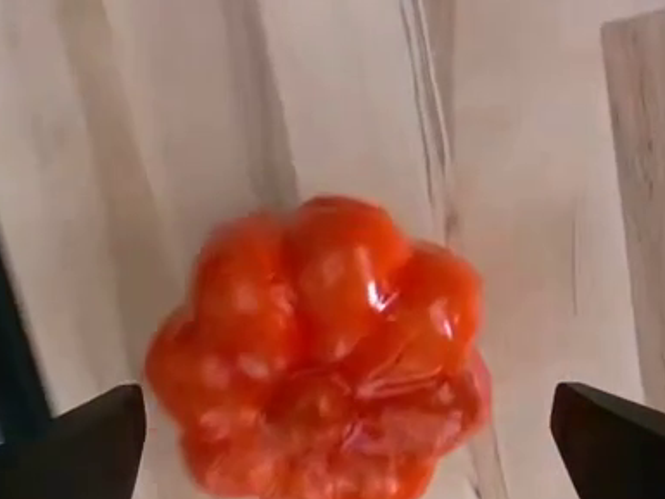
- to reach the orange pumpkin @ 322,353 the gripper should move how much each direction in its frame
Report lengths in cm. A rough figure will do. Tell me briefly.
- Head 1 cm to the left, 1 cm up and 1 cm forward.
